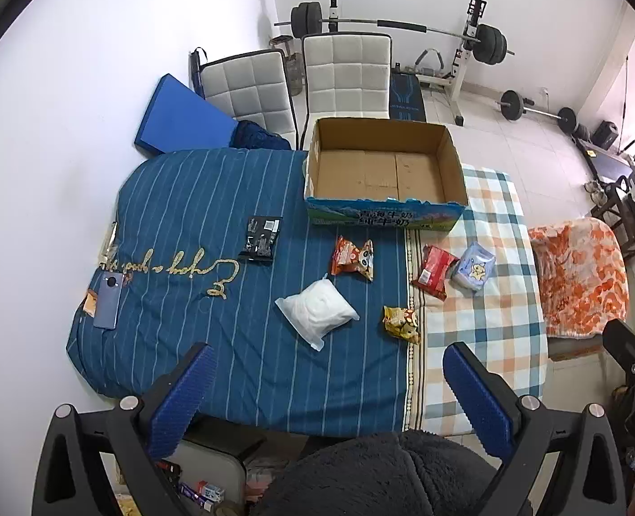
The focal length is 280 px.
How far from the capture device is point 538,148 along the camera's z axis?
167.9 centimetres

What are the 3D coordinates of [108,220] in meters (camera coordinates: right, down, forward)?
(-0.651, -0.120, 0.663)

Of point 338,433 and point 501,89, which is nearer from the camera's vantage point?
point 338,433

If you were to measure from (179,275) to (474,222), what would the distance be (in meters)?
0.727

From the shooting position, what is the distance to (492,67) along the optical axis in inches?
65.37

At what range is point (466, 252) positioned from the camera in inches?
21.94

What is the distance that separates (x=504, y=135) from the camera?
1739 mm

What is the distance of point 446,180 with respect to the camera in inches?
23.87

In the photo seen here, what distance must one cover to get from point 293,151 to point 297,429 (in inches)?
26.66

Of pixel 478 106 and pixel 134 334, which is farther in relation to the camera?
pixel 478 106

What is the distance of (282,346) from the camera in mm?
513

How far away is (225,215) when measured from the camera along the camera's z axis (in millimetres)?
641

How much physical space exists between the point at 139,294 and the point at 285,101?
97.2cm

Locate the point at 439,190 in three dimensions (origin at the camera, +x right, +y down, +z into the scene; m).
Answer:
(0.309, -0.173, 0.631)

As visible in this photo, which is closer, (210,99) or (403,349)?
(403,349)

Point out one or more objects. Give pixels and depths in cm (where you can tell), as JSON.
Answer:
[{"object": "checked cloth", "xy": [488, 330], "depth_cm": 48.9}, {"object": "orange floral blanket", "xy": [578, 276]}, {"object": "blue striped cloth", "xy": [183, 208], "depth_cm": 66.1}]

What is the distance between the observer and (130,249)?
2.081 feet

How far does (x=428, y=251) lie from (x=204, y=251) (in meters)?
0.513
